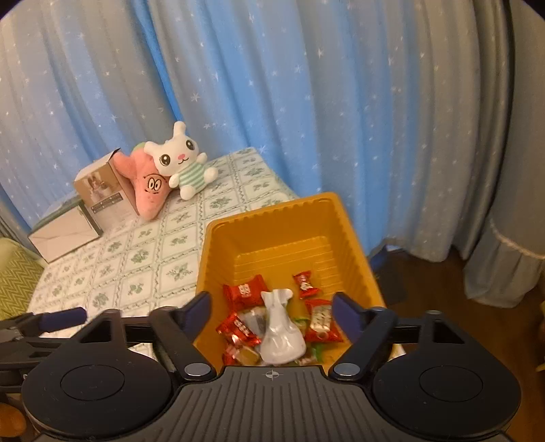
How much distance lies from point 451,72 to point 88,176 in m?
1.160

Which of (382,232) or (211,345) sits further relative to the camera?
(382,232)

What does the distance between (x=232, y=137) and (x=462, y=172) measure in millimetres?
870

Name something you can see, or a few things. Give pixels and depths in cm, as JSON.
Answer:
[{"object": "white packet", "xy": [281, 335], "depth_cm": 27.1}]

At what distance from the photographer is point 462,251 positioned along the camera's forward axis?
104.6cm

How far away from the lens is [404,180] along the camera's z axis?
0.964 m

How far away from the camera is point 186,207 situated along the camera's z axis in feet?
1.973

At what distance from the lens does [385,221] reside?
1.120 metres

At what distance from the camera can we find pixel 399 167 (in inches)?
36.29

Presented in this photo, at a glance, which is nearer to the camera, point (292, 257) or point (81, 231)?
point (292, 257)

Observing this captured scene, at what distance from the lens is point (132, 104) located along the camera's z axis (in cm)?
64.4

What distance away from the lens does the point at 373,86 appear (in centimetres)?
68.9

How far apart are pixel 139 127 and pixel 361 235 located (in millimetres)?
977

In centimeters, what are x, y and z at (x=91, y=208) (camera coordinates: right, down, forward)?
(-50.5, -7.6, 58.7)

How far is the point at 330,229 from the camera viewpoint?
1.285ft

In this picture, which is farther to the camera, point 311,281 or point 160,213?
point 160,213

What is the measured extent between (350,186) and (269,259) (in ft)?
2.033

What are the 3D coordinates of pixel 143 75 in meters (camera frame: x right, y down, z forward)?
(-0.376, -0.470, 0.574)
